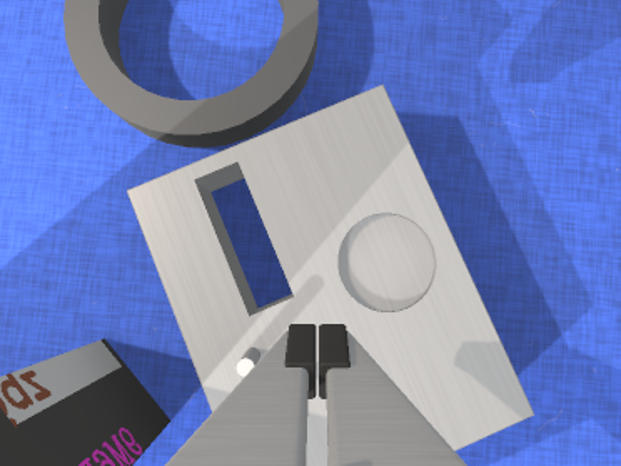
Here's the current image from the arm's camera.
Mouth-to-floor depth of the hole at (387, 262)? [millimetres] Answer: 4
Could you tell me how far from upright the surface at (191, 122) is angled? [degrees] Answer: 90
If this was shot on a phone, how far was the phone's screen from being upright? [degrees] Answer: 87
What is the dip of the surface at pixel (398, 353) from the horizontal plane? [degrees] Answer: 0
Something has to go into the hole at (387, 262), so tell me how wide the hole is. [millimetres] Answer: 36
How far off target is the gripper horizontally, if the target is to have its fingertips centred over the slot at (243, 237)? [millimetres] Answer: 39
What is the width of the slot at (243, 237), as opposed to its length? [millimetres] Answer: 18
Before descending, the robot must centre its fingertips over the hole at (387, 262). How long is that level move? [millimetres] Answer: 33
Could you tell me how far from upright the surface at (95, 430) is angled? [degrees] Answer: 0
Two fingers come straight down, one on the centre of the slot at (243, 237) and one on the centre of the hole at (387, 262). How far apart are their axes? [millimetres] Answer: 53
